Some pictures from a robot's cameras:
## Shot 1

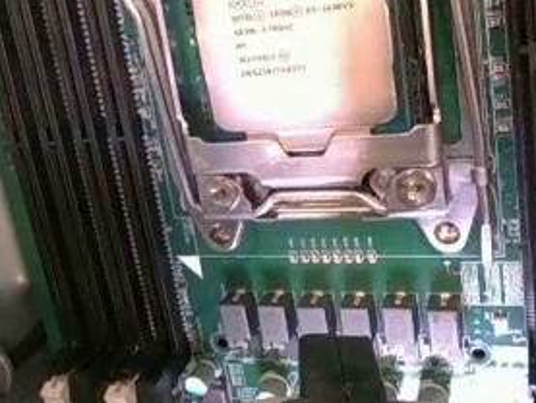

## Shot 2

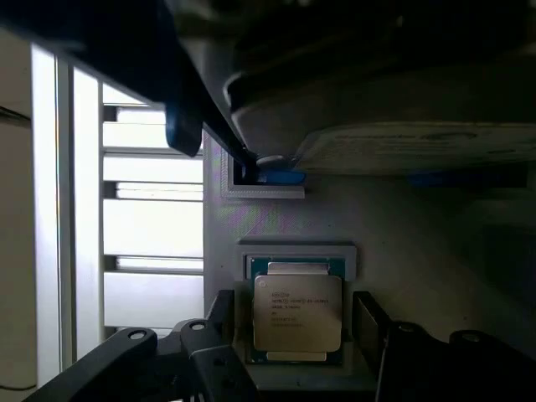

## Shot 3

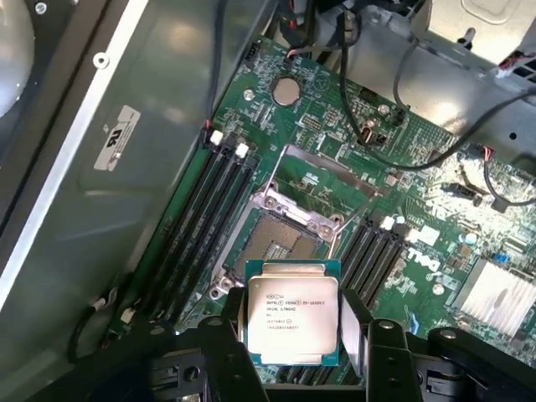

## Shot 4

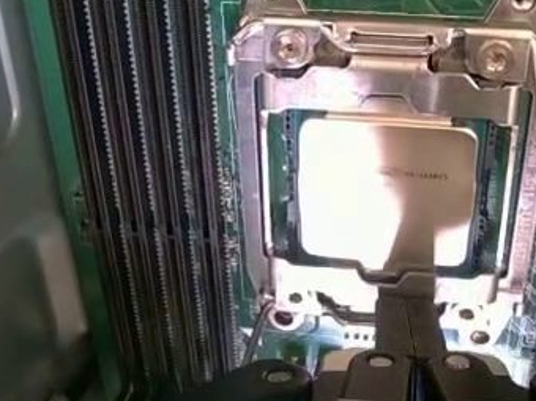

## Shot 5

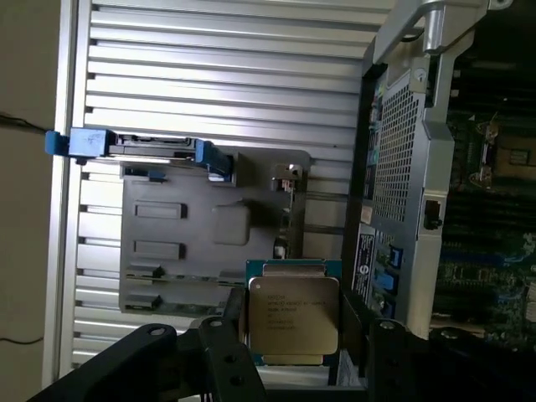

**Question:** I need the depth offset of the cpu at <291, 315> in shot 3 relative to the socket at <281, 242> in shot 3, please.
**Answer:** -4.4 inches

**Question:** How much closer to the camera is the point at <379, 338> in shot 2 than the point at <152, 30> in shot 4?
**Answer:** 1.6 inches

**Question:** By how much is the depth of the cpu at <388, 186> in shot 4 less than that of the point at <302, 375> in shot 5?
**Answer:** 9.5 inches

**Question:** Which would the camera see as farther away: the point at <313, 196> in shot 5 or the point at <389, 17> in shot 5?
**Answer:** The point at <313, 196> in shot 5

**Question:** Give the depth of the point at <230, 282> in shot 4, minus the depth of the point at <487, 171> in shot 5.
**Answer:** -6.9 inches

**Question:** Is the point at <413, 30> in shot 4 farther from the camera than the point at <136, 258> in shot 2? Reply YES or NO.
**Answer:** NO

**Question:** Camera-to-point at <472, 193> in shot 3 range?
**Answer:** 9.4 inches

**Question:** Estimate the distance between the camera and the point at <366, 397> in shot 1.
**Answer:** 5.0 inches

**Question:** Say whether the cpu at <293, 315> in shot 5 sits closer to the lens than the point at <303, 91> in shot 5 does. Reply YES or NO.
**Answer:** YES

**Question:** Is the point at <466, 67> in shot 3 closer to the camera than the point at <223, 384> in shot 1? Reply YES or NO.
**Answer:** NO

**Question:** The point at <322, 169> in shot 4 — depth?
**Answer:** 6.0 inches

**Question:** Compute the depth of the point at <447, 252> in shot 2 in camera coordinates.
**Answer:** 6.5 inches

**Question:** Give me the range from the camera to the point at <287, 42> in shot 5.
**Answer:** 14.8 inches

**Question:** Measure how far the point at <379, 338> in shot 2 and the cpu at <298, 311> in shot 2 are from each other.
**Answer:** 1.9 inches

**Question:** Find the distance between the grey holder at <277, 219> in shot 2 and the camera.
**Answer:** 6.4 inches

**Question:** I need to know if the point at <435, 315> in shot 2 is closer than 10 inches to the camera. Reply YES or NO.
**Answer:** YES

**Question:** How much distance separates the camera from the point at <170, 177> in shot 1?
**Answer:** 7.6 inches

